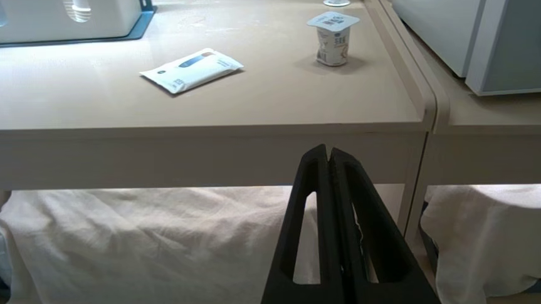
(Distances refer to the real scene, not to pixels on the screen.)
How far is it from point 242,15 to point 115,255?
0.545m

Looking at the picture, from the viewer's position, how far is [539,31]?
46.4cm

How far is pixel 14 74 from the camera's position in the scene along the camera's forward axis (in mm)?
649

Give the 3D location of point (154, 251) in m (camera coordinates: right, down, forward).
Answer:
(-0.228, 0.195, 0.806)

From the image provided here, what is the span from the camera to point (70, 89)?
0.594m

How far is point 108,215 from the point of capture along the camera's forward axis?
2.745ft

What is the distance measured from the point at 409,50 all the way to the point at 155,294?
2.173 ft

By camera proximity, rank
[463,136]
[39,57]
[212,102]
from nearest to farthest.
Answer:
[463,136] → [212,102] → [39,57]

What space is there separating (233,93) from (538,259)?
0.673 metres

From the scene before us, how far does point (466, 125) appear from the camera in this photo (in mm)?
481

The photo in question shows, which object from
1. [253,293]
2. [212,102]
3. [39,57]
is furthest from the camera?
[253,293]

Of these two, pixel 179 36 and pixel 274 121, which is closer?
pixel 274 121

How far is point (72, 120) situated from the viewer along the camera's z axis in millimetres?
523

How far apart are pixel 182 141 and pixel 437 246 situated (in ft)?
2.114

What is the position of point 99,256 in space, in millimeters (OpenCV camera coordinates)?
(-342, 209, 822)

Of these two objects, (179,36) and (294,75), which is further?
(179,36)

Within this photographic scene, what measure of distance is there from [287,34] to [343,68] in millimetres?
170

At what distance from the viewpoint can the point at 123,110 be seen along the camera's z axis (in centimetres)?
53.9

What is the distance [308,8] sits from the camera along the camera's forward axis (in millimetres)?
862

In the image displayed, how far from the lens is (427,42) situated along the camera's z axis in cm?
64.1

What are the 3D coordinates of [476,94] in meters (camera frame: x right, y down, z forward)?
(0.275, -0.076, 0.534)

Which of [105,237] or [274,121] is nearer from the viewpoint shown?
[274,121]

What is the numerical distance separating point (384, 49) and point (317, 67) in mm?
130
